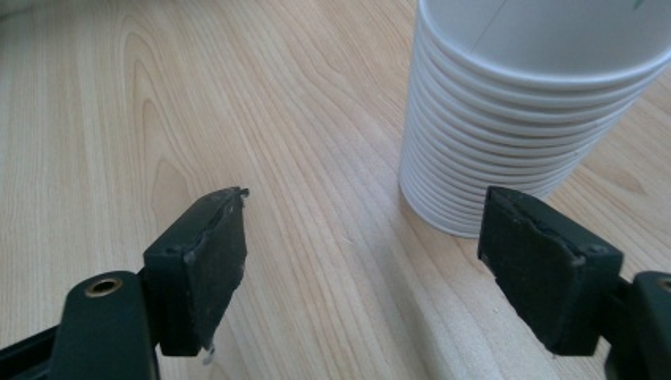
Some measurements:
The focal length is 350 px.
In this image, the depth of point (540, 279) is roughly 0.07 m.
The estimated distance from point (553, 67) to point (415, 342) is 0.12 m.
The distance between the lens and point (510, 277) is 0.08 m.
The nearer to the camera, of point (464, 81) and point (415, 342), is point (464, 81).
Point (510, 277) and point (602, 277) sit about 0.02 m from each other.
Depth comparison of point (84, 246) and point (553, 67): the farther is point (84, 246).
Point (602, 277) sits 0.06 m from the camera.
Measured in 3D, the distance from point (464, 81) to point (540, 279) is 0.06 m.
